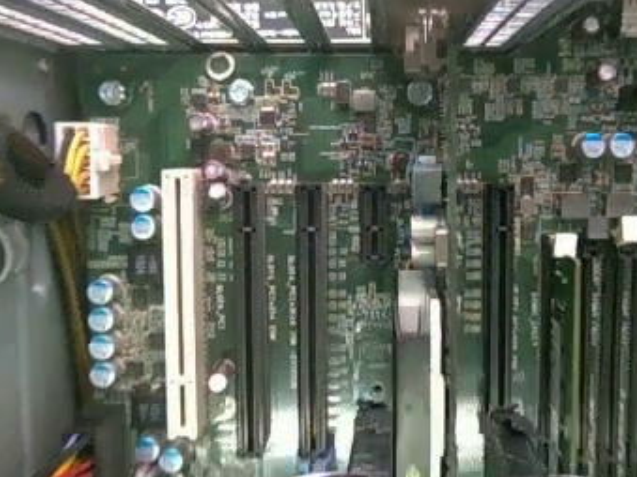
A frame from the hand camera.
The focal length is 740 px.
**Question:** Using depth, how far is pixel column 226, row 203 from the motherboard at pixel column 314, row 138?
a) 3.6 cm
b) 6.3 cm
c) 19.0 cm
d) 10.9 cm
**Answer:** a)

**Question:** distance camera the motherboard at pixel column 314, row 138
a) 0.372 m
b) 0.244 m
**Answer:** b)

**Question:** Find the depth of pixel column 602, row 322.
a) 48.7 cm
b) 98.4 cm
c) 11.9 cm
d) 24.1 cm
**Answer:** d)

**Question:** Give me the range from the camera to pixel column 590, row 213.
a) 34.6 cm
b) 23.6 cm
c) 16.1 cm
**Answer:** b)

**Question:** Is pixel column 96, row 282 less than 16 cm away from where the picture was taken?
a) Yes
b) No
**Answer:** b)

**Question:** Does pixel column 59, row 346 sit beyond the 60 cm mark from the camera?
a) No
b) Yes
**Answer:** a)

